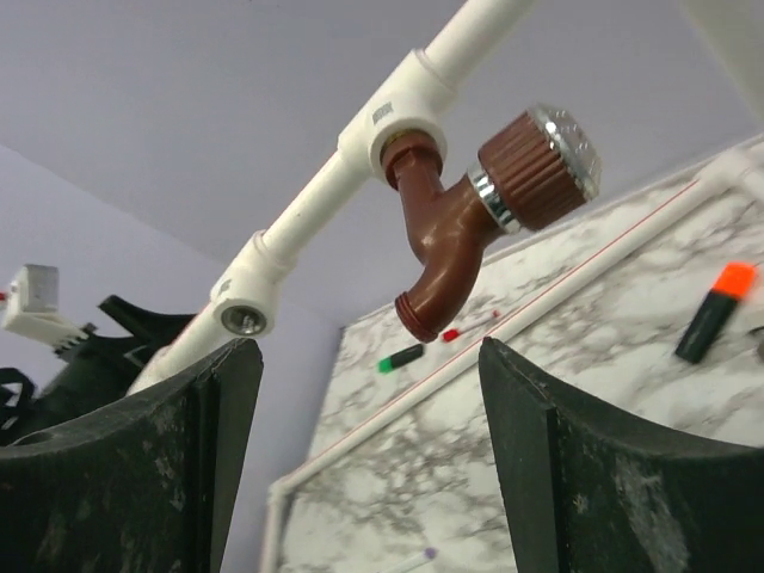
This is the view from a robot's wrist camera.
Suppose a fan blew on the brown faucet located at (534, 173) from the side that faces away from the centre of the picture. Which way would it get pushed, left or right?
left
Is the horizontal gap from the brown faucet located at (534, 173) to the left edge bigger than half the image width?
yes
